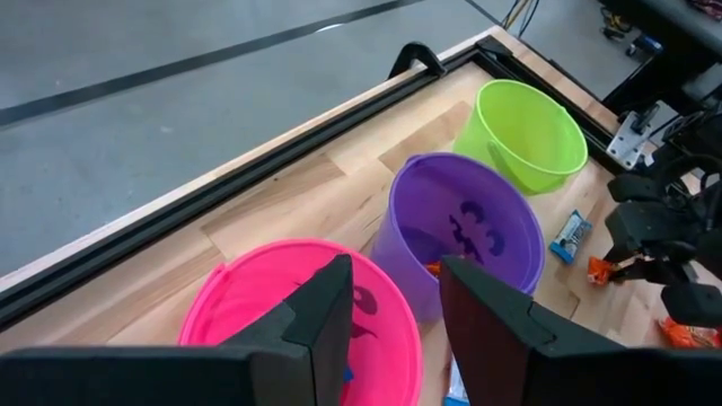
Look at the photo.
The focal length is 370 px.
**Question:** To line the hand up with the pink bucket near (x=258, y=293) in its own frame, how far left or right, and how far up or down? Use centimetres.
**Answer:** It's 9.2cm to the left and 10.5cm down in the gripper's frame.

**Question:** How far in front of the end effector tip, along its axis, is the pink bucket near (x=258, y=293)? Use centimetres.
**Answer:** That'd be 14.6cm.

